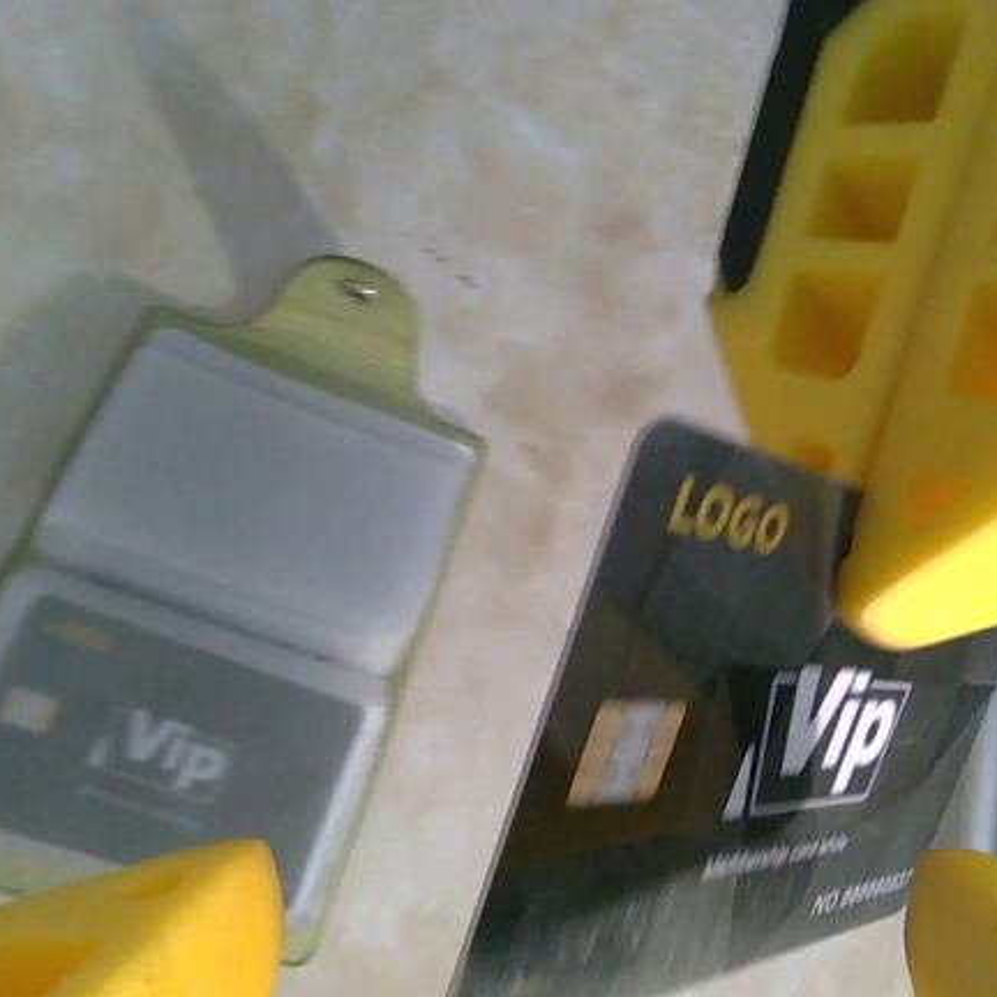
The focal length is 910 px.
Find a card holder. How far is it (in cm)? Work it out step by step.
Position in the image: (178, 668)
Edges: (29, 527), (407, 657)
Span in pixels = sqrt((407 - 29)^2 + (657 - 527)^2) = 400 px
True span: about 10.2 cm
Distance = focal length * true span / span in pixels = 910 * 10.2 / 400 = 23.2 cm
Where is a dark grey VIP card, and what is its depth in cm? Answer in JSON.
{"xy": [123, 744], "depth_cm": 21.9}
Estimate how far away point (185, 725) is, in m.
0.225
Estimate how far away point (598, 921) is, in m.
0.079
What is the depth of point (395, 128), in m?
0.315
